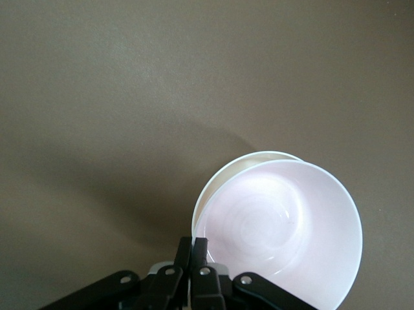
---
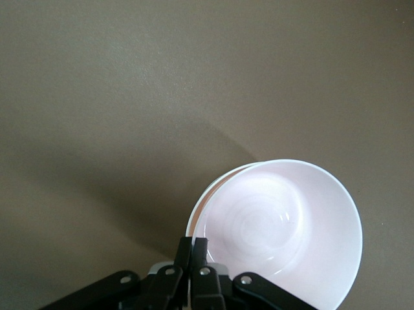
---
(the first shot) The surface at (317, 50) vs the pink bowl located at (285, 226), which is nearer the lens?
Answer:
Measured from the camera, the closer of the surface at (317, 50) and the pink bowl located at (285, 226) is the pink bowl located at (285, 226).
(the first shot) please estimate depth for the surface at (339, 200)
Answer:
The surface at (339, 200) is at a depth of 16.4 cm.
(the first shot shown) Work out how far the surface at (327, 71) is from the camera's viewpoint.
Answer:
Measured from the camera, the surface at (327, 71) is 24.5 cm away.
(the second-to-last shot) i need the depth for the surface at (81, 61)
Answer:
The camera is separated from the surface at (81, 61) by 20.7 cm.
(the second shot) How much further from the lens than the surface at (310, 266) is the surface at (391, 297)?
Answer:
The camera's distance to the surface at (391, 297) is greater than its distance to the surface at (310, 266) by 9.1 cm.
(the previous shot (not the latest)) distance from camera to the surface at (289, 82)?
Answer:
The camera depth at the surface at (289, 82) is 24.0 cm.
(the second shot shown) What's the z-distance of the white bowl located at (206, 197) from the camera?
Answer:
The camera depth at the white bowl located at (206, 197) is 18.7 cm.
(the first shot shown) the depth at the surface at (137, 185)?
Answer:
Looking through the camera, the surface at (137, 185) is about 22.6 cm away.
